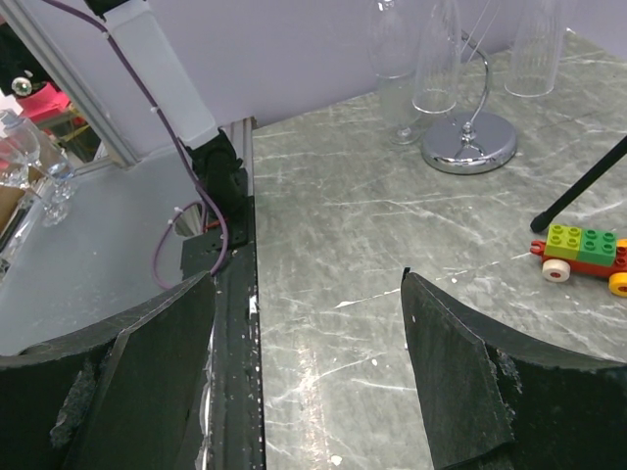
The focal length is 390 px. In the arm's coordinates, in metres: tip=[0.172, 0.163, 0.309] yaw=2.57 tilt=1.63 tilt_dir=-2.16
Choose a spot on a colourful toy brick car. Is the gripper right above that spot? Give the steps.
Colourful toy brick car: pixel (589, 252)
Where the gripper would land: (391, 466)
Offset right in the image ≈ 0.236 m
Offset up in the image ≈ 0.177 m
Image right, in the arm's axes = (cos(yaw), sin(yaw)) = (cos(2.57), sin(2.57)) = (-0.841, 0.541)
Image up, in the arm's axes = (-sin(yaw), cos(yaw)) = (-0.541, -0.841)
Move = offset right × image right + offset up × image up = 0.236 × (-0.841, 0.541) + 0.177 × (-0.541, -0.841) = (-0.294, -0.021) m
Goal = tip + move = (0.172, 0.163) + (-0.294, -0.021) = (-0.122, 0.142) m
Distance to move = √((-0.294)² + (-0.021)²) = 0.295 m
Lined up (within 0.02 m)? 0.295 ≥ 0.02, so no
